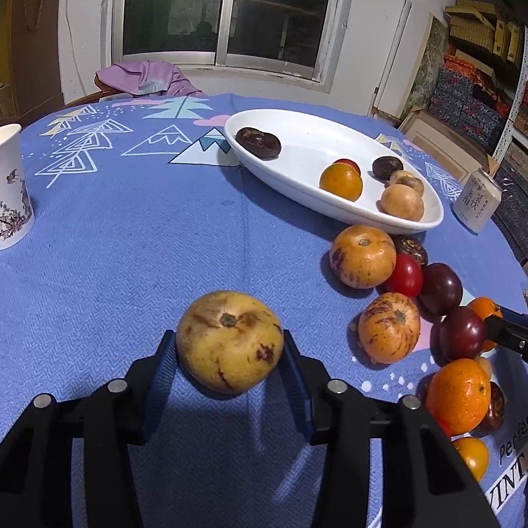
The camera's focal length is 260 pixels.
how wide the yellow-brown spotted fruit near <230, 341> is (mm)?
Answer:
42 mm
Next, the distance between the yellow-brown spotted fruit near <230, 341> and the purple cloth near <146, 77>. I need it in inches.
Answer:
41.1 in
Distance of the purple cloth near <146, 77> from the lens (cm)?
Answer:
74.0 cm
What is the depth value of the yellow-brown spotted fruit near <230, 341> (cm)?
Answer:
9.2 cm
